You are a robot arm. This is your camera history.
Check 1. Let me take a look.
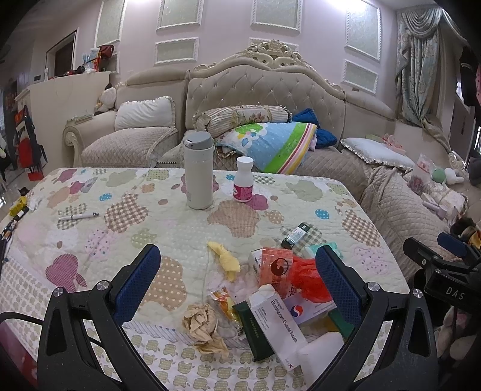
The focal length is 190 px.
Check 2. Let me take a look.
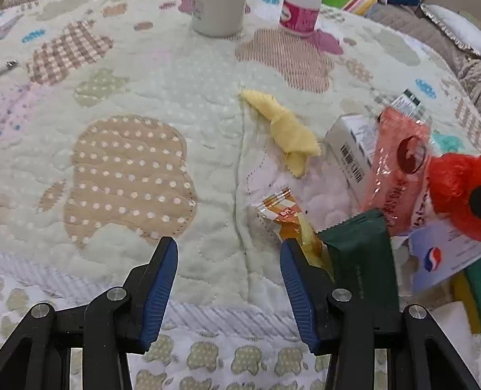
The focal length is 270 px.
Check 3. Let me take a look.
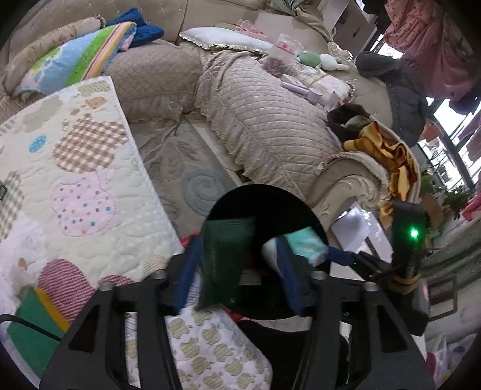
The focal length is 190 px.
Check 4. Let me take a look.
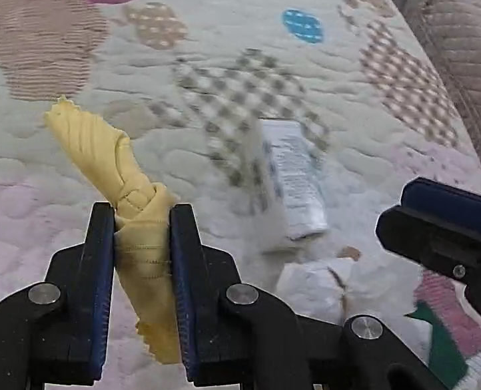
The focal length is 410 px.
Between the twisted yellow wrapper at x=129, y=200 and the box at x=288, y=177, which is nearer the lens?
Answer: the twisted yellow wrapper
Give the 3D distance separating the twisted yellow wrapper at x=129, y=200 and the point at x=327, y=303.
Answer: 12.8 centimetres
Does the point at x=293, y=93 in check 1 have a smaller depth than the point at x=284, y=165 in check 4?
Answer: no
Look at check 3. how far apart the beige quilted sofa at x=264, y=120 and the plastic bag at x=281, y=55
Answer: 52.1 centimetres
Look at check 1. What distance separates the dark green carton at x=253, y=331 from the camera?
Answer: 19.5 centimetres
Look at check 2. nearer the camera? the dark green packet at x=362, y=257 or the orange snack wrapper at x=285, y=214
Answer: the dark green packet
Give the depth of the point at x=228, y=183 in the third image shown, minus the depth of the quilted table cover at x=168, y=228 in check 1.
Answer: 51.8 centimetres
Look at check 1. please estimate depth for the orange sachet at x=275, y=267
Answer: 25.2 centimetres
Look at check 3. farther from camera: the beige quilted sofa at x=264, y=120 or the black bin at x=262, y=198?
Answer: the beige quilted sofa
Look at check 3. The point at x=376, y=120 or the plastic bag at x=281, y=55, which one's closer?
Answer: the point at x=376, y=120
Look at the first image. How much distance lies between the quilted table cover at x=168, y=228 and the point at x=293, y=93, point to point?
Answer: 146.2 centimetres
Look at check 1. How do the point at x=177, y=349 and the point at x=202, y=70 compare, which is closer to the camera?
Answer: the point at x=177, y=349
